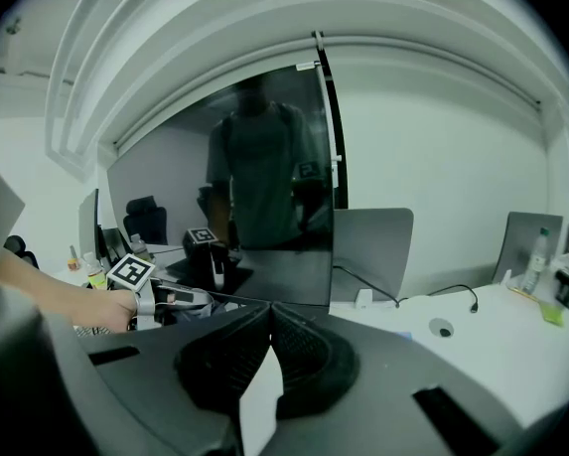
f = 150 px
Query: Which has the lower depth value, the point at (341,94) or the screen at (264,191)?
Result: The screen at (264,191).
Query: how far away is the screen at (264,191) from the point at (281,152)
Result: 53 millimetres.
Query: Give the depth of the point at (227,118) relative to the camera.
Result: 171 millimetres.
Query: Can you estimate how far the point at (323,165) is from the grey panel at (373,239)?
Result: 215 millimetres.
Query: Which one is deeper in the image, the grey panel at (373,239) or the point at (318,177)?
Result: The grey panel at (373,239).
